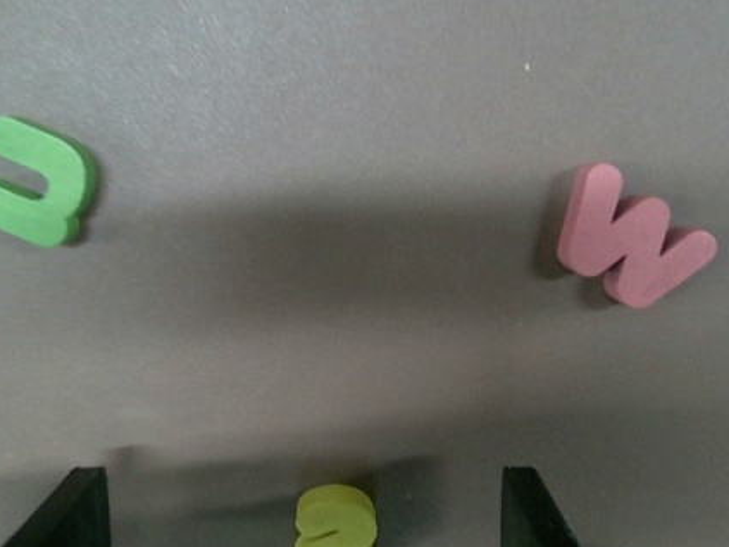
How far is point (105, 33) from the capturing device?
5.55 inches

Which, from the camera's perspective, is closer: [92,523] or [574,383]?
[92,523]

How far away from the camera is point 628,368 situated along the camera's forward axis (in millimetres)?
165

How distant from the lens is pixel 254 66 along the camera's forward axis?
0.475 ft

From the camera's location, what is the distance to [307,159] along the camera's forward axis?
0.150 m

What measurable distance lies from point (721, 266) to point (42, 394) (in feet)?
0.538

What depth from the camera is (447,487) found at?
0.168 m

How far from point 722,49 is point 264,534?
15.8 cm

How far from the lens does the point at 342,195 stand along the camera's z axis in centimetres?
15.2

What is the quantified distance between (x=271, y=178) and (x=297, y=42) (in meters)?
0.031

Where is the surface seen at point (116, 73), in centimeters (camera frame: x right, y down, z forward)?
(-5.5, -4.4, 14.3)

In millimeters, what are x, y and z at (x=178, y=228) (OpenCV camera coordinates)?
(-42, -10, 150)

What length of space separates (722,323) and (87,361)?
0.152 meters

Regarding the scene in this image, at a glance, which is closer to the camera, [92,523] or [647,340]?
[92,523]

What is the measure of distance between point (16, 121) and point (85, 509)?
8.3cm

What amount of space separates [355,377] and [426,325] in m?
0.021

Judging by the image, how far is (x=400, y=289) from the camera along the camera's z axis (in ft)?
0.516

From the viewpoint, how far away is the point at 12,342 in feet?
0.500

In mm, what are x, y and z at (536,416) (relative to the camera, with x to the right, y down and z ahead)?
(42, 35, 166)

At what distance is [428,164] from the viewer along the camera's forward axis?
0.152 m
